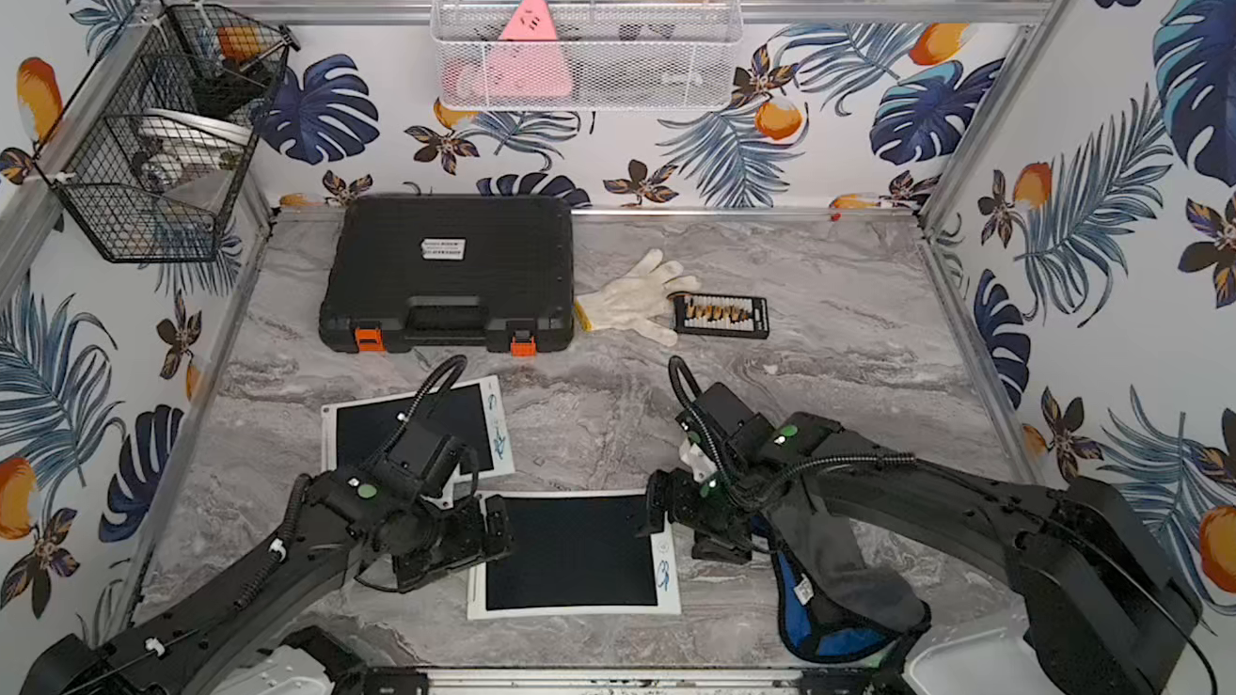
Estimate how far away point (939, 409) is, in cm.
100.4
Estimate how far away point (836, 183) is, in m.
1.249
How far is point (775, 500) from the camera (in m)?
0.630
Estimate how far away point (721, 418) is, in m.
0.693
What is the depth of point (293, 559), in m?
0.527
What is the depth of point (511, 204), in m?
1.263
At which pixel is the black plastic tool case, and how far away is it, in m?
(437, 272), 1.082 m
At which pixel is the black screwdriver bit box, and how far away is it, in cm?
(748, 317), 108.1 cm
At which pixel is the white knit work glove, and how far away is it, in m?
(640, 299), 1.121 m
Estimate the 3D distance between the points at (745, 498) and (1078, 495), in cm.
29.2
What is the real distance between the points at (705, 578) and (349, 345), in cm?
58.0
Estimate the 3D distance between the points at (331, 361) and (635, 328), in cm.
46.1
